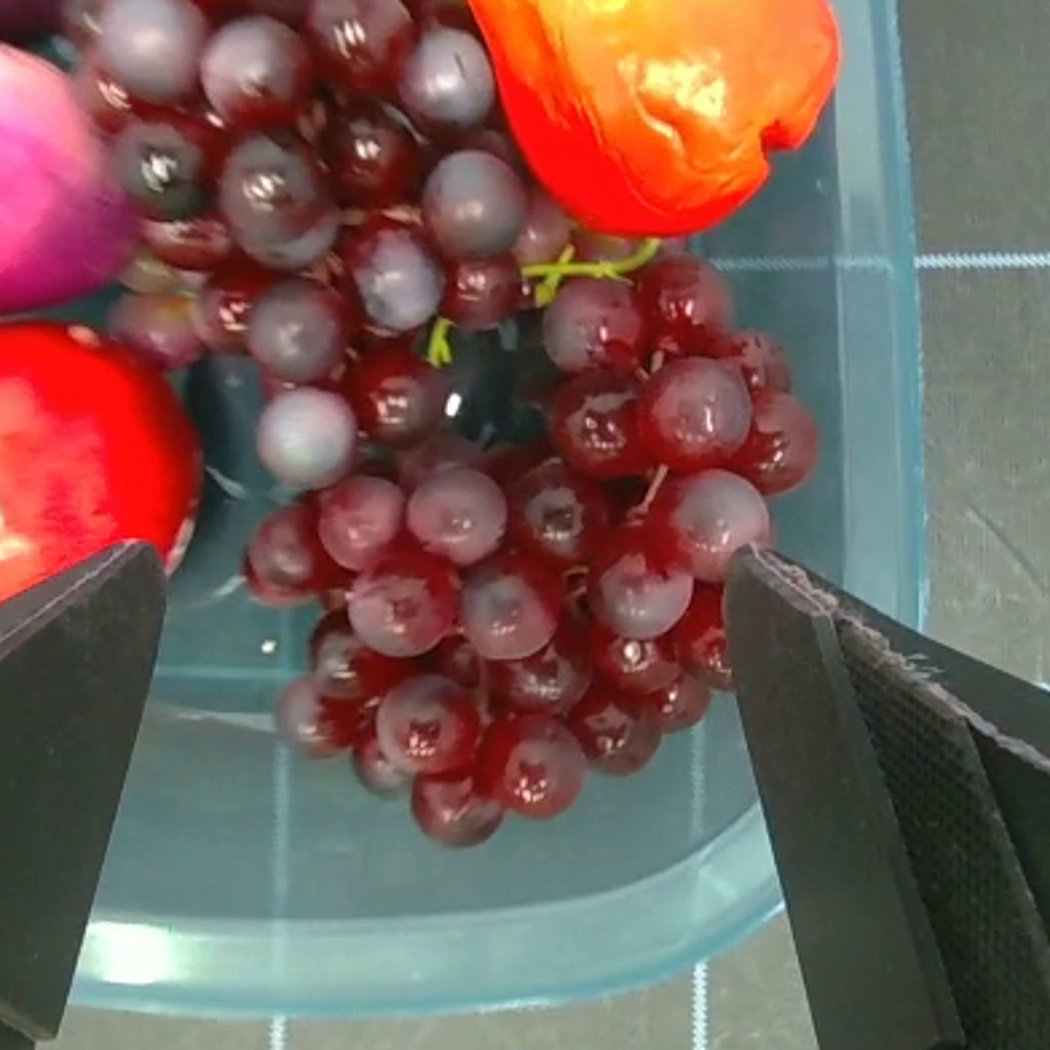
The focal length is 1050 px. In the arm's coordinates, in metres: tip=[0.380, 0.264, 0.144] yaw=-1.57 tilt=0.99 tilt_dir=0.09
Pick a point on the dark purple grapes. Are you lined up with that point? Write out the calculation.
Dark purple grapes: pixel (480, 502)
Where the gripper would land if it went straight down: (482, 570)
Gap right in the picture: about -0.001 m
Gap up in the picture: about 0.014 m
Picture right, in the arm's axes = (cos(yaw), sin(yaw)) = (cos(-1.57), sin(-1.57)) = (0.001, -1.000)
Picture up, in the arm's axes = (-sin(yaw), cos(yaw)) = (1.000, 0.001)
Move = gap right * picture right + gap up * picture up = -0.001 * (0.001, -1.000) + 0.014 * (1.000, 0.001) = (0.014, 0.001) m
Goal = tip + move = (0.380, 0.264) + (0.014, 0.001) = (0.394, 0.265) m
Distance to move = sqrt(0.014^2 + 0.001^2) = 0.014 m
Lined up (within 0.02 m)? 0.014 < 0.02, so yes
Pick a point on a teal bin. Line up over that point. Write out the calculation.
Teal bin: pixel (397, 917)
Where the gripper would land if it went straight down: (482, 570)
Gap right in the picture: about -0.016 m
Gap up in the picture: about -0.065 m
Picture right, in the arm's axes = (cos(yaw), sin(yaw)) = (cos(-1.57), sin(-1.57)) = (0.001, -1.000)
Picture up, in the arm's axes = (-sin(yaw), cos(yaw)) = (1.000, 0.001)
Move = gap right * picture right + gap up * picture up = -0.016 * (0.001, -1.000) + (-0.065) * (1.000, 0.001) = (-0.065, 0.016) m
Goal = tip + move = (0.380, 0.264) + (-0.065, 0.016) = (0.315, 0.280) m
Distance to move = sqrt((-0.065)^2 + 0.016^2) = 0.067 m
Lined up before moving (within 0.02 m)? 0.067 >= 0.02, so no
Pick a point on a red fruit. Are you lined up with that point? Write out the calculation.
Red fruit: pixel (25, 462)
Where the gripper would land if it went straight down: (482, 570)
Gap right in the picture: about -0.096 m
Gap up in the picture: about 0.022 m
Picture right, in the arm's axes = (cos(yaw), sin(yaw)) = (cos(-1.57), sin(-1.57)) = (0.001, -1.000)
Picture up, in the arm's axes = (-sin(yaw), cos(yaw)) = (1.000, 0.001)
Move = gap right * picture right + gap up * picture up = -0.096 * (0.001, -1.000) + 0.022 * (1.000, 0.001) = (0.022, 0.096) m
Goal = tip + move = (0.380, 0.264) + (0.022, 0.096) = (0.402, 0.360) m
Distance to move = sqrt(0.022^2 + 0.096^2) = 0.098 m
Lined up (within 0.02 m)? 0.098 >= 0.02, so no
